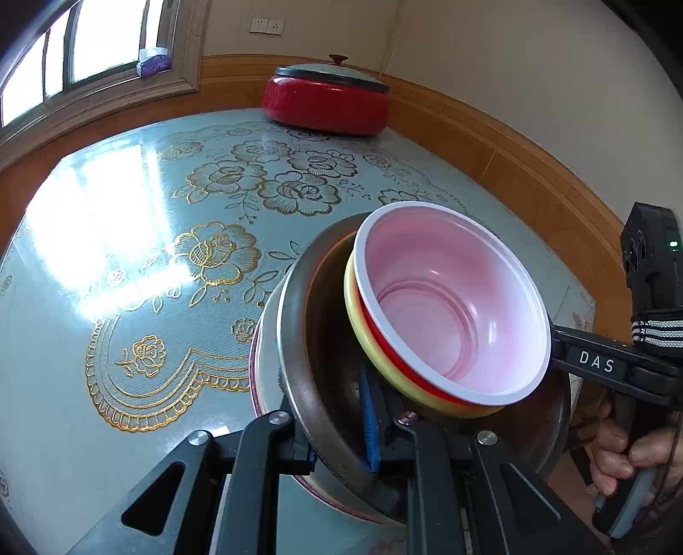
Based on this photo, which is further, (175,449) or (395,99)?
(395,99)

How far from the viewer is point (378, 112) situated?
1.668 ft

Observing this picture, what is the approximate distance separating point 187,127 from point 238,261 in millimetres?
497

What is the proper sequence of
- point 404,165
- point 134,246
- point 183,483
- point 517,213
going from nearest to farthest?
point 183,483 < point 134,246 < point 404,165 < point 517,213

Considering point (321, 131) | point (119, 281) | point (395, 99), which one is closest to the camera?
point (119, 281)

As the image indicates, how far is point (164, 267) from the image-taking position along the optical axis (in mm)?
200

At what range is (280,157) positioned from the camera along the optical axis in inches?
15.00

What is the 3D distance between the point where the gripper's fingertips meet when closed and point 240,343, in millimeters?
86

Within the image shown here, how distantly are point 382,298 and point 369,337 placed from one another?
58 mm

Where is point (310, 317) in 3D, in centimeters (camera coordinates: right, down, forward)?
(-1.3, 0.8, 11.1)

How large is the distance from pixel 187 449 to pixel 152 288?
178mm

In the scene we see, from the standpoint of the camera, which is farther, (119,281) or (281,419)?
(119,281)

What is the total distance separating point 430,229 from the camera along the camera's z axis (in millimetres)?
150

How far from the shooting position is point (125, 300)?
0.169m

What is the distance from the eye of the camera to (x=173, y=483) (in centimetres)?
4.9

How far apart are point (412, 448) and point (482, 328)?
0.109m

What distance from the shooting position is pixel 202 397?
0.146m

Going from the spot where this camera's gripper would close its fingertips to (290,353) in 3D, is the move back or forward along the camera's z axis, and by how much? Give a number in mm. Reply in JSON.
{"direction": "back", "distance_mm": 37}

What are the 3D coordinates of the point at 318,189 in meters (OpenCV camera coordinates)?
(-0.030, -0.145, 0.331)

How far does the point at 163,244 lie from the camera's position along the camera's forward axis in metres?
0.216

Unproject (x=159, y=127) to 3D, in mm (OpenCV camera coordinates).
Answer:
(-457, -431, 436)

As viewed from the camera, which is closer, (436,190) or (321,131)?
(436,190)

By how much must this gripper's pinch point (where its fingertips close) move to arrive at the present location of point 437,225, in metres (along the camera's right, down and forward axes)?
(0.059, -0.079, 0.018)

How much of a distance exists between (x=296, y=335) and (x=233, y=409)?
0.301 ft

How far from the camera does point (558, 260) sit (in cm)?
42.5

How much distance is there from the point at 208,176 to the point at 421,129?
4.645 ft

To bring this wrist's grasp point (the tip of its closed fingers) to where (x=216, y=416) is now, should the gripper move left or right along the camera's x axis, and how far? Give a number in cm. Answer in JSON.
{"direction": "left", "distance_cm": 7.8}
